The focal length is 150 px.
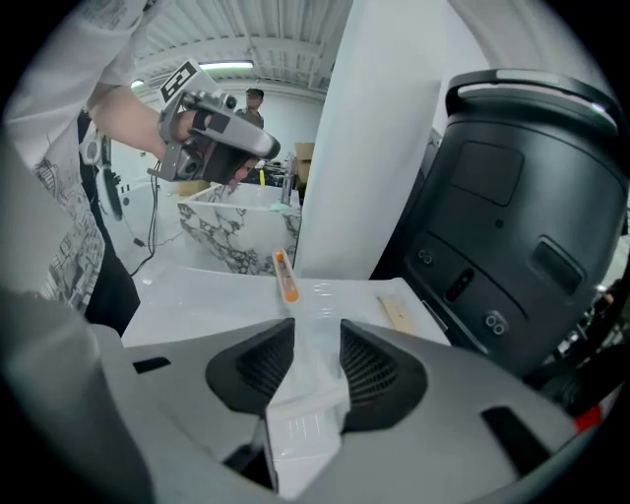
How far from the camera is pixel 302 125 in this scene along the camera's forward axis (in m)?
2.39

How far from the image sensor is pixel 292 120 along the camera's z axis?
2313mm

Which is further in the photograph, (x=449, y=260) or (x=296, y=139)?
(x=296, y=139)

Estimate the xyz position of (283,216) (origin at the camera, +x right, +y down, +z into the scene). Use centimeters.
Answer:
(-10.9, -12.0, 49.1)

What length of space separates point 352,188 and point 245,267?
1.656ft

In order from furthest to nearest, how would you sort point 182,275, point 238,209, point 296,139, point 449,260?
point 296,139 → point 238,209 → point 449,260 → point 182,275

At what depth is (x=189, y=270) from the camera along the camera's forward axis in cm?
20.7

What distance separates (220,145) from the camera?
148 mm

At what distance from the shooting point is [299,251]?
473 mm

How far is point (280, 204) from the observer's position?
60.6 cm

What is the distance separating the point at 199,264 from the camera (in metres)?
0.55

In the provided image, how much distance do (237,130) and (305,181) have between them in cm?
148.5

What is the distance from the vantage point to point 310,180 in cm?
43.7

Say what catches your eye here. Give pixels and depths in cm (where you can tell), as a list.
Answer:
- black machine [512,196]
- squeegee [284,276]
- white pillar [364,129]: 24.4 cm

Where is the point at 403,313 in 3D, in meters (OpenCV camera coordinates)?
(0.155, 0.111, 0.232)

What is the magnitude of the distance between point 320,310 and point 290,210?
403 millimetres

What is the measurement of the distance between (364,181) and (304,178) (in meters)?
1.31

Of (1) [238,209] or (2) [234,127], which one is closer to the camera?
(2) [234,127]
